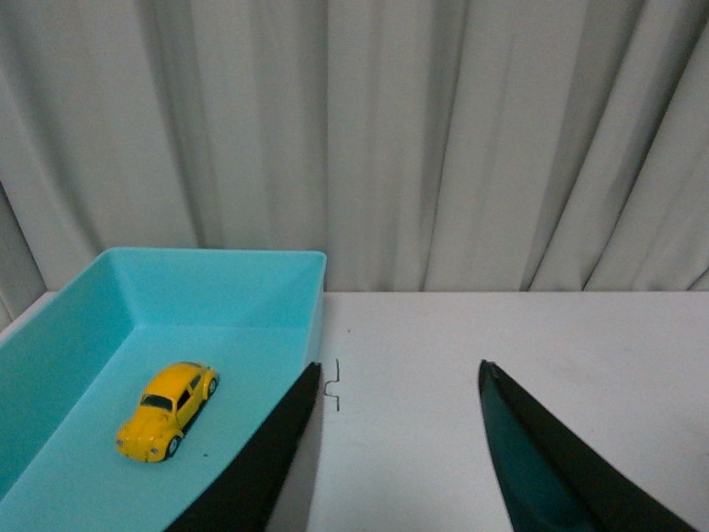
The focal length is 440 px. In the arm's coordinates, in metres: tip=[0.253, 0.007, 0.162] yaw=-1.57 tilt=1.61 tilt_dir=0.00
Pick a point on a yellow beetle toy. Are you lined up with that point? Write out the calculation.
Yellow beetle toy: at (166, 410)
Where the gripper would land, going straight down: below the picture
Error right in the picture ≈ -0.163 m
Error up in the picture ≈ 0.198 m
Picture right, in the arm's axes = (cos(yaw), sin(yaw)) = (cos(-1.57), sin(-1.57)) = (0.001, -1.000)
Picture up, in the arm's axes = (-sin(yaw), cos(yaw)) = (1.000, 0.001)
Move = error right × picture right + error up × picture up = -0.163 × (0.001, -1.000) + 0.198 × (1.000, 0.001) = (0.198, 0.163) m
Target = tip + move = (0.253, 0.007) + (0.198, 0.163) = (0.451, 0.170) m
Length of the move = √(0.198² + 0.163²) = 0.256 m
Lined up (within 0.02 m)? 0.256 ≥ 0.02, so no
